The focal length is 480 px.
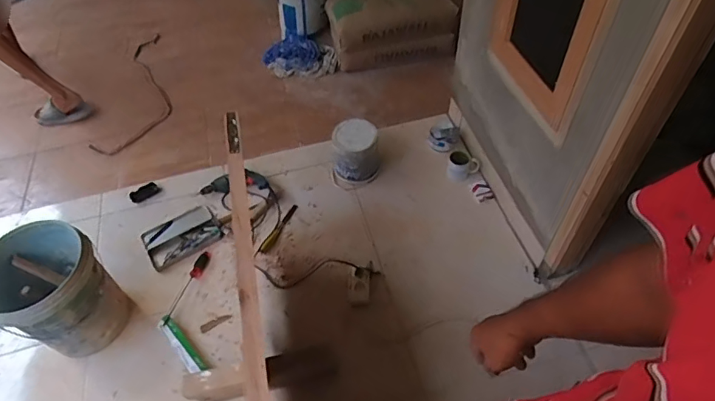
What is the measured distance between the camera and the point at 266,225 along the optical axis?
5.887 feet

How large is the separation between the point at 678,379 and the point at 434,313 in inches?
54.89

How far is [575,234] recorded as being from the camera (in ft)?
4.77

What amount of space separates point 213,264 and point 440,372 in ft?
2.84

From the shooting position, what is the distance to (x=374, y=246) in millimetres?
1712

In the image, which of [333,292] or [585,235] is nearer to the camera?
[585,235]

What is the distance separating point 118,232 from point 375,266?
3.258ft

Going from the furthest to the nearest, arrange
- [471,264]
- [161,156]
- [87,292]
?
[161,156], [471,264], [87,292]

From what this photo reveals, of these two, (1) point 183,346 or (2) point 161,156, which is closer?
(1) point 183,346

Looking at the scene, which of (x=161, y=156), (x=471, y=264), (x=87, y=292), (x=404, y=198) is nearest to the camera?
(x=87, y=292)

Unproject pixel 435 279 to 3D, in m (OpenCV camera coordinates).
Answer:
(0.262, 0.268, 1.636)

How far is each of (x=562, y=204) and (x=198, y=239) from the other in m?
1.26

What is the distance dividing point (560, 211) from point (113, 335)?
147.4 centimetres

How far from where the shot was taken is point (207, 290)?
167.7cm

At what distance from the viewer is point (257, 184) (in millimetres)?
1881

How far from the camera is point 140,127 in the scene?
8.110 feet

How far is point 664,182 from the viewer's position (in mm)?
358

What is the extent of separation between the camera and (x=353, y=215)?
1.83m

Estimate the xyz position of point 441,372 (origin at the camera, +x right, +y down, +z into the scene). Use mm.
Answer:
(257, 523, 1479)

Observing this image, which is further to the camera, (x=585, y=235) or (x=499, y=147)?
(x=499, y=147)

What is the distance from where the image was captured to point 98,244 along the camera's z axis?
5.818ft

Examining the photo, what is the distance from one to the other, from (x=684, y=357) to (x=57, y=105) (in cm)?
277.2

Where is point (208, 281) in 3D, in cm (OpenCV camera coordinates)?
(-52.6, 28.8, 170.4)
